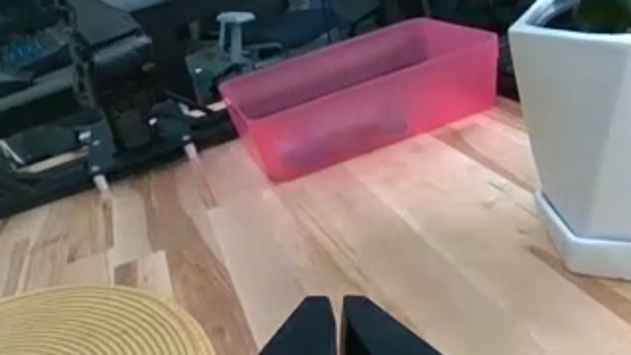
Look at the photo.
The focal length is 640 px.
Prompt: how far away is the spot at pixel (x=12, y=312) from the spot at pixel (x=139, y=75)
(Unit: centimeters) Tell me briefly.
Response: Just about 31.4 cm.

Prompt: Which lies at the greater depth: the spot at pixel (x=12, y=312) or the spot at pixel (x=543, y=107)? Tell me briefly.
Response: The spot at pixel (x=12, y=312) is the more distant one.

Prompt: How long would a straight line from the spot at pixel (x=348, y=62) to the spot at pixel (x=269, y=85) be in centimeters? Tell me briefly.
Response: 9.8 cm

Prompt: Which has more distance from the camera: the spot at pixel (x=582, y=36) or the spot at pixel (x=139, y=75)? Tell me briefly.
Response: I think the spot at pixel (x=139, y=75).

Prompt: From where this photo was taken, how far away is the spot at pixel (x=348, y=62) in centimeters? Tell me briefly.
Response: It's roughly 76.4 cm from the lens.

